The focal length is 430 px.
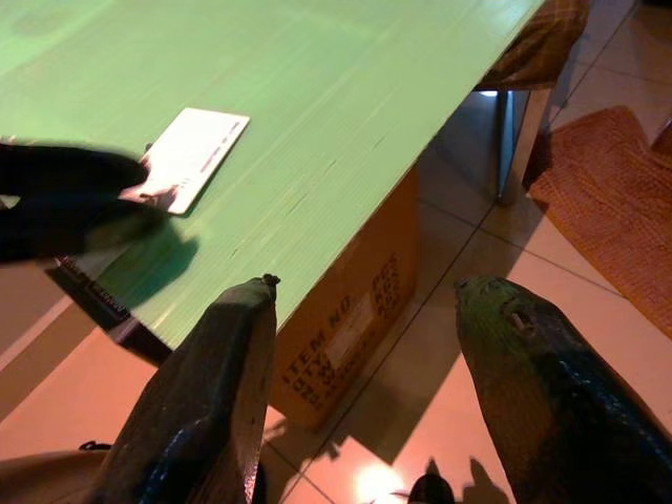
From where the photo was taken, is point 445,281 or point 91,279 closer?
point 91,279

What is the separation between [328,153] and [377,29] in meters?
0.114

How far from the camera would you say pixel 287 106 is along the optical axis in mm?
268

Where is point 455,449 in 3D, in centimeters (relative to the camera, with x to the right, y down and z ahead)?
(19.6, 31.8, 66.5)

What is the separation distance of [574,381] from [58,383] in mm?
1007

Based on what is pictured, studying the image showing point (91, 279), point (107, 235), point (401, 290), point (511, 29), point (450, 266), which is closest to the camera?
point (107, 235)

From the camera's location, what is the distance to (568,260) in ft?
2.504

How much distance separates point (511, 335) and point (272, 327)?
0.047 m

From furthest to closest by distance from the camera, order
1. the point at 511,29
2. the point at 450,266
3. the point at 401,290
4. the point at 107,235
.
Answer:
the point at 450,266 > the point at 401,290 > the point at 511,29 > the point at 107,235

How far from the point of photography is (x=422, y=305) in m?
0.786

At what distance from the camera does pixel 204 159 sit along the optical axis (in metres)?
0.254

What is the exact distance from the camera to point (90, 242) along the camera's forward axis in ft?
0.584

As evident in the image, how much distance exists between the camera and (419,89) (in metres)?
0.254

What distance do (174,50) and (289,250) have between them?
21.4 centimetres

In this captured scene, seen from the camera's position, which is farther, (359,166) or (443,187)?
(443,187)

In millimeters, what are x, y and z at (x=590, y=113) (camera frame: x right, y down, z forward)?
(549, -289, 880)

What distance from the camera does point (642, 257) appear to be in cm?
73.4

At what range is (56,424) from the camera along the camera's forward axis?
2.643ft

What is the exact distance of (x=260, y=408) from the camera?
0.254ft

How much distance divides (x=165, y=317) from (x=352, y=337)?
1.435ft

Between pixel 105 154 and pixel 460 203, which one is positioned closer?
pixel 105 154

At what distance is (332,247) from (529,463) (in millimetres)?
149

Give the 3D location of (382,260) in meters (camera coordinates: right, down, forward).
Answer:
(0.068, 0.015, 0.569)
